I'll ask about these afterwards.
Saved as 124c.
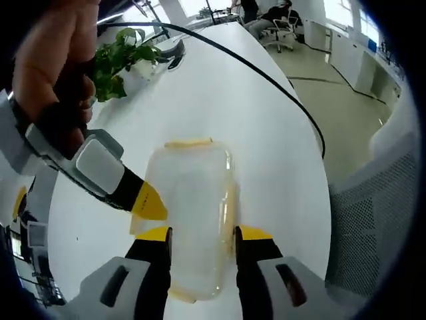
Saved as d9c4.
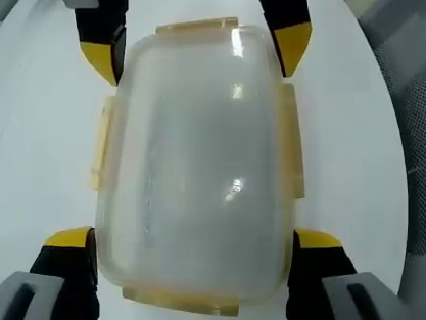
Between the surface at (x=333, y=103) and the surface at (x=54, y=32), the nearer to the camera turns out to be the surface at (x=333, y=103).
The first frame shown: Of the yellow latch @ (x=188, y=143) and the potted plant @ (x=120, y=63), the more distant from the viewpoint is the potted plant.
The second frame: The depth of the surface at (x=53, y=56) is 270 mm.
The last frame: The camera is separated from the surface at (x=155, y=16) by 237 mm.
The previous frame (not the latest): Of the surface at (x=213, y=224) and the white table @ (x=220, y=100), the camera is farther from the white table @ (x=220, y=100).
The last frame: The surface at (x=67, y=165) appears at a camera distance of 206 mm.
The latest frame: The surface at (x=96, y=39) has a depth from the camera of 89 mm.
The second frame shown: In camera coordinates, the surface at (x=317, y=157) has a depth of 163 mm.
